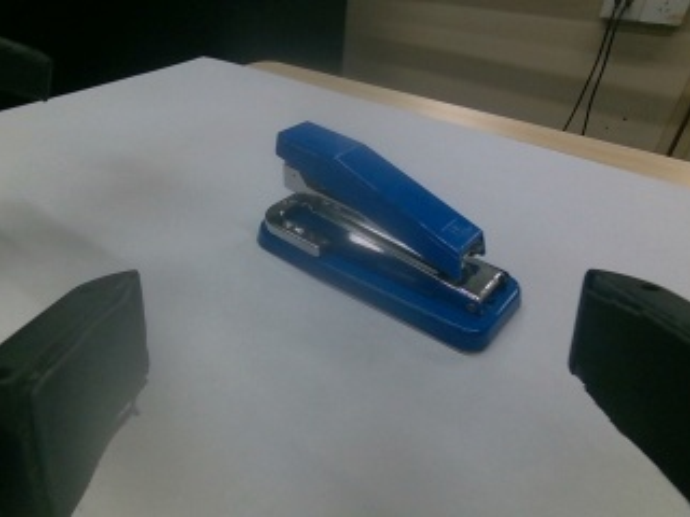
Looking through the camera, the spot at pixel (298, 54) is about 114.3 centimeters away.
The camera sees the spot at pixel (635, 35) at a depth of 117.2 centimeters.
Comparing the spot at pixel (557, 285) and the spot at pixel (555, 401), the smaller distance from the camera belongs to the spot at pixel (555, 401).
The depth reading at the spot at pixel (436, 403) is 17.7 centimeters.
